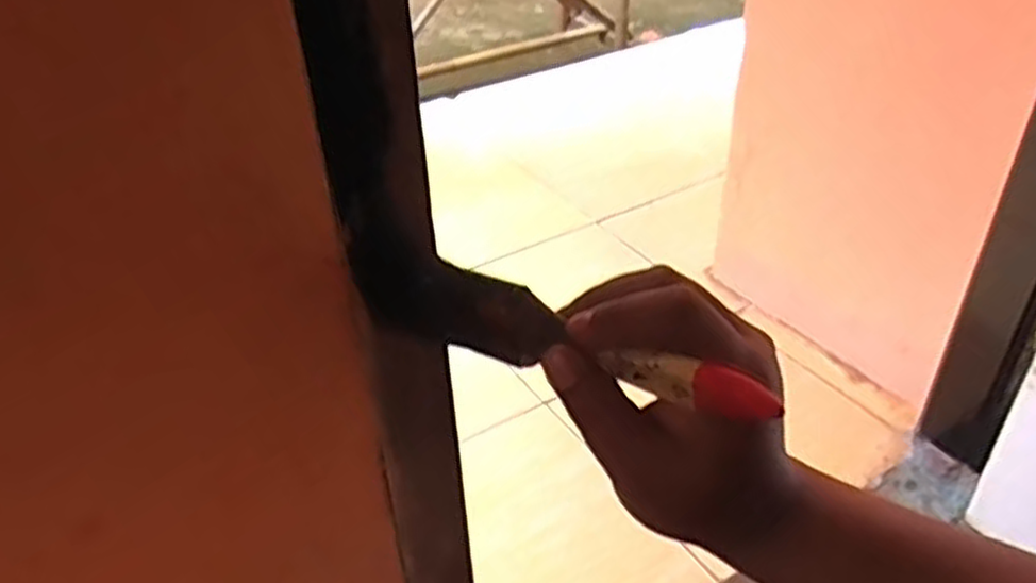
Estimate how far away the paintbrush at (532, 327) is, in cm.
31.3
